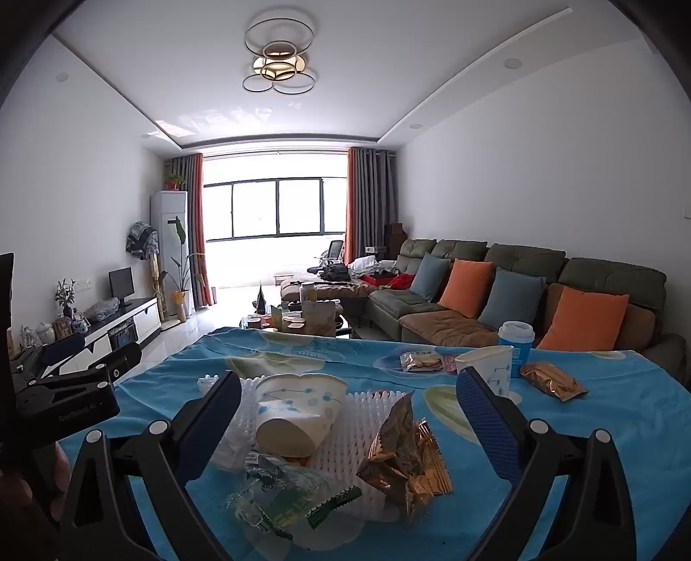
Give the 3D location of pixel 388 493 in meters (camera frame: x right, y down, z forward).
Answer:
(0.026, 0.128, 0.138)

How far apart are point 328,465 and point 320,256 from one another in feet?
15.418

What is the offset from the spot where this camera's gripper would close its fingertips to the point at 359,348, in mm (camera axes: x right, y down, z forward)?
(18, 50, 329)

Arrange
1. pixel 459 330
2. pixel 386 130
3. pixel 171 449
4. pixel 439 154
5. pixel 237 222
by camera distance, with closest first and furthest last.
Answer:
pixel 171 449 < pixel 459 330 < pixel 439 154 < pixel 386 130 < pixel 237 222

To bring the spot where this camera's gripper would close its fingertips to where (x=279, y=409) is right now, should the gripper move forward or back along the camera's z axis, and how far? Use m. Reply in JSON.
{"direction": "forward", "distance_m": 0.068}

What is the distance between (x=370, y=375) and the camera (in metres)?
0.377

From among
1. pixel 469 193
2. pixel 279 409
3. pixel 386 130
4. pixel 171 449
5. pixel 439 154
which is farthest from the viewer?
pixel 386 130

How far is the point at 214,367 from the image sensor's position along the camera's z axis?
367 mm

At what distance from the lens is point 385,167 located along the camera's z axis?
3.715 meters

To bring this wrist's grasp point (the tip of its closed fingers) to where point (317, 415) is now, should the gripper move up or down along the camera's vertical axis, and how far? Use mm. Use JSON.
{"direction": "down", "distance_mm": 57}

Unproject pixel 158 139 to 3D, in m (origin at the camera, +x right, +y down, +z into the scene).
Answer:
(-2.337, -1.969, 2.192)

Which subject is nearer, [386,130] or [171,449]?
[171,449]

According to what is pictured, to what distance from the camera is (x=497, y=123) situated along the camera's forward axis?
5.440 ft

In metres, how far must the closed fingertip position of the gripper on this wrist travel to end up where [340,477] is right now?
0.097

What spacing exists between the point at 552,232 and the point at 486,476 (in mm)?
1845

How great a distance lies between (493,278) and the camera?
1595mm

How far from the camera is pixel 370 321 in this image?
2.586 m

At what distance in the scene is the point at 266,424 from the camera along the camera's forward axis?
0.595ft

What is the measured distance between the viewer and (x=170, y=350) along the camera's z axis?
6.885ft

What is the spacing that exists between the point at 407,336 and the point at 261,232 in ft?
13.469

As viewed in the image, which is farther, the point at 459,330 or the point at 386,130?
the point at 386,130

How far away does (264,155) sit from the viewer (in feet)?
11.510

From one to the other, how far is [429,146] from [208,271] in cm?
348.6

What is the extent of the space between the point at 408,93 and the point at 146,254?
342.0cm

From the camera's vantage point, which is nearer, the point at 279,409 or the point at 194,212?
the point at 279,409

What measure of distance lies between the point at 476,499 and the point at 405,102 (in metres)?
3.100

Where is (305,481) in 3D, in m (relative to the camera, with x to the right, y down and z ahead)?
(-0.026, 0.113, 0.134)
